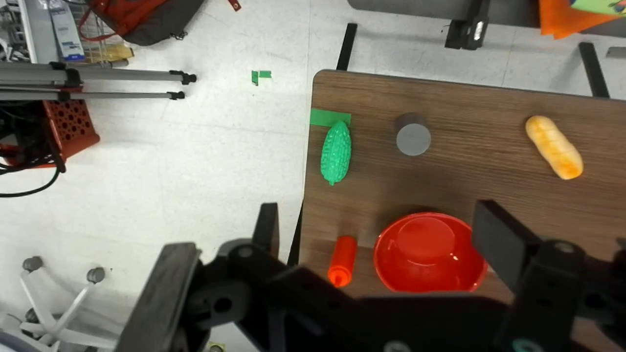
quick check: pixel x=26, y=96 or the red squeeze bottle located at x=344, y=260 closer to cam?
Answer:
the red squeeze bottle located at x=344, y=260
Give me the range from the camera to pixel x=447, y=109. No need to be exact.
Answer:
50cm
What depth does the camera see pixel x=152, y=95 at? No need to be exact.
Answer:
124cm
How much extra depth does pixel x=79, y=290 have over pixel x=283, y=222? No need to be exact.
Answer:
44cm
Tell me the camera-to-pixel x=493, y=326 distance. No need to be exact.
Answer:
8cm
